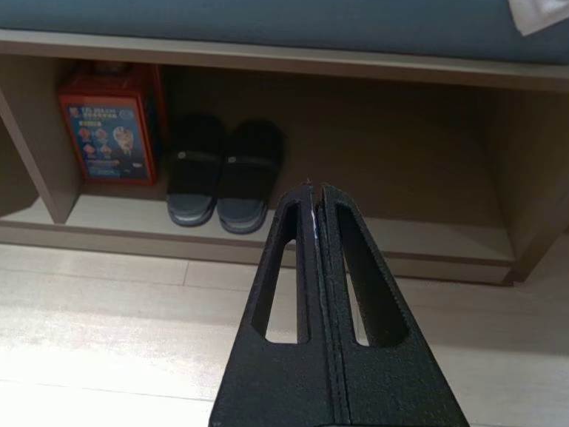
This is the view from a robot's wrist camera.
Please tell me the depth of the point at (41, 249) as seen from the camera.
About 879 mm
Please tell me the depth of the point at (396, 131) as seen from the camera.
About 1013 mm
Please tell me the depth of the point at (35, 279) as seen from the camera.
About 839 mm
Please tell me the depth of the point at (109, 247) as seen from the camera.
About 868 mm
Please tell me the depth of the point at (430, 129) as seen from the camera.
About 1019 mm
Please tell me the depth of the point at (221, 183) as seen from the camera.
About 873 mm
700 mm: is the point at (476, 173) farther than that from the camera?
Yes
